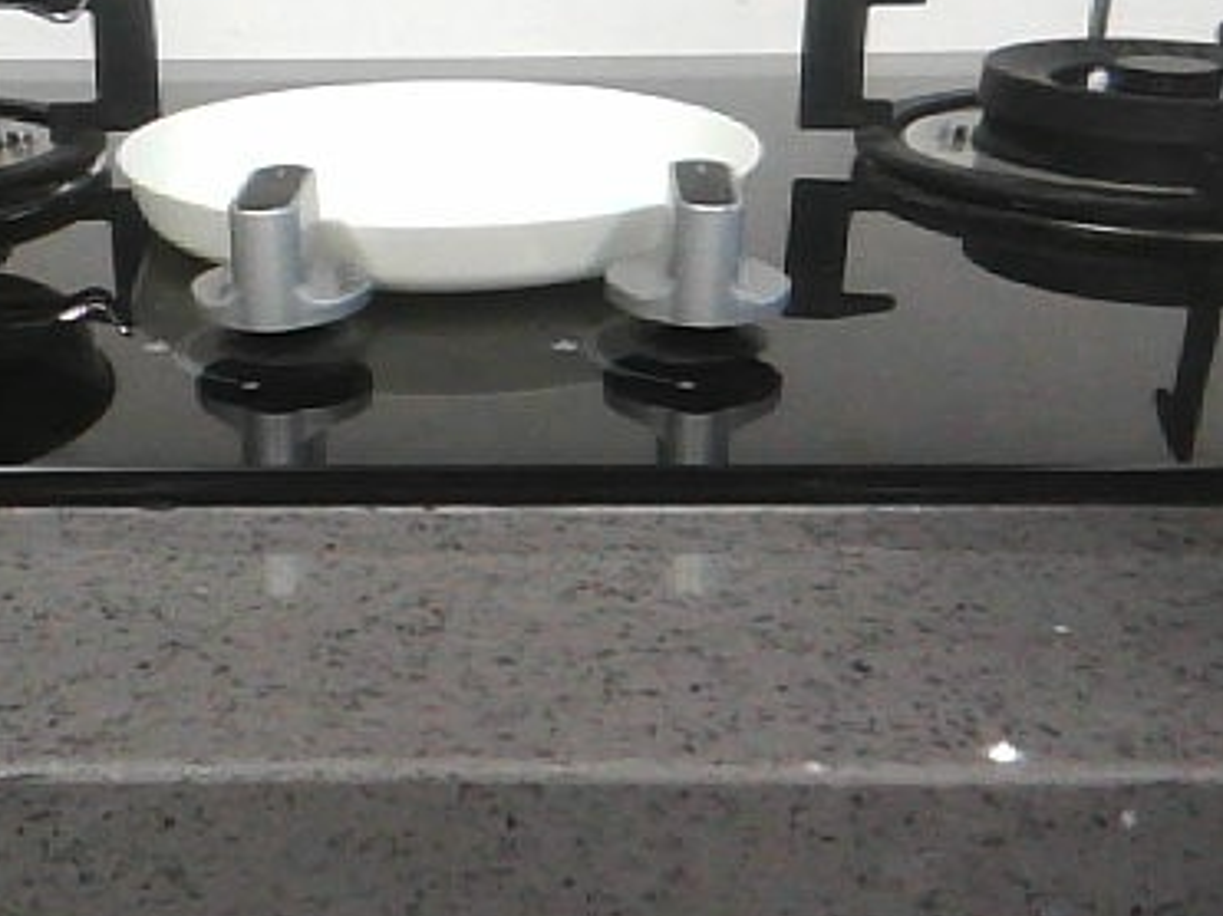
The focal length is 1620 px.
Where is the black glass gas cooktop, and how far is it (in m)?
(970, 387), 0.844 m
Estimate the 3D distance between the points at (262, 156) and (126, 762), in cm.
33.4
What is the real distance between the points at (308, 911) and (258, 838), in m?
0.014
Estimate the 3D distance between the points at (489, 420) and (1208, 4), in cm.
40.0
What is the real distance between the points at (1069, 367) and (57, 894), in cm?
72.0
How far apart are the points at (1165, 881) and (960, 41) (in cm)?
62.6
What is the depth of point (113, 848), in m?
0.237
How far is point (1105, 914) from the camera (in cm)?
23.8
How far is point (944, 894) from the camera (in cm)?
23.8
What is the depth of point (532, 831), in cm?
23.4
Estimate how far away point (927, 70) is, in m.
0.784
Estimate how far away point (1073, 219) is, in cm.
45.4
